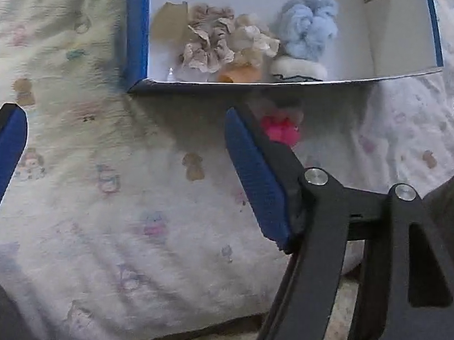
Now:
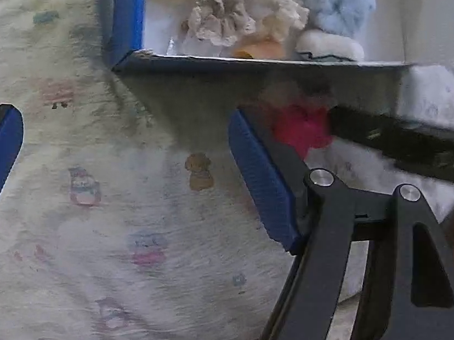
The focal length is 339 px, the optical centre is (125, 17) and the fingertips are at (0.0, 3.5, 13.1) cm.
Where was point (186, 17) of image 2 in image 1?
[182, 51]
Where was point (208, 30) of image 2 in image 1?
[197, 61]
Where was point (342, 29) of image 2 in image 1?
[307, 55]
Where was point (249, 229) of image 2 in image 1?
[234, 211]
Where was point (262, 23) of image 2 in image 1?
[241, 53]
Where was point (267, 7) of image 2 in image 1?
[246, 41]
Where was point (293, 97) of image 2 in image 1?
[268, 110]
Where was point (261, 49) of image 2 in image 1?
[240, 73]
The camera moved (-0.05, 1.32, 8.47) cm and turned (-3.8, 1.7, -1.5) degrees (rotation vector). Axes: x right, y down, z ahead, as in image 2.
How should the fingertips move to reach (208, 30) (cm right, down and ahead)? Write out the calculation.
Match in image 1: (197, 61)
Lens distortion: small
With the camera's turn undone = (197, 61) rotated by (3.8, -1.7, 1.5) degrees = (185, 40)
Parallax in x = 185 − 208 = -23 px
Pixels from centre = 185 − 125 = 60 px
Depth = (focal length × move right − pixels from centre × move ahead) / parallax = (339 × (-0.05) − 60 × 8.47) / (-23) = (-16.95 − 508.2) / (-23) = -525.15 / (-23) = 22.8 cm
Right of the camera = (x − centre x) × depth / focal length = (208 − 125) × 22.8 / 339 = 5.6 cm
Down from the camera = (y − centre y) × depth / focal length = (30 − 17) × 22.8 / 339 = 0.9 cm
Offset = (right, down, depth) − fingertips = (5.6, 0.9, 22.8) − (0.0, 3.5, 13.1) = (5.6, -2.6, 9.7) cm
Between the fingers? no
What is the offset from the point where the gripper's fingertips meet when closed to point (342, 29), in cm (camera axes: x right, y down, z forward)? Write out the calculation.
Match in image 1: (307, 55)
Lens distortion: too large to triangulate
Depth by eye ≈ 24.0 cm
Right of the camera ≈ 18.1 cm
Down from the camera ≈ 0.9 cm
Offset = (right, down, depth) − fingertips = (18.1, 0.9, 24.0) − (0.0, 3.5, 13.1) = (18.1, -2.6, 10.9) cm
Between the fingers? no
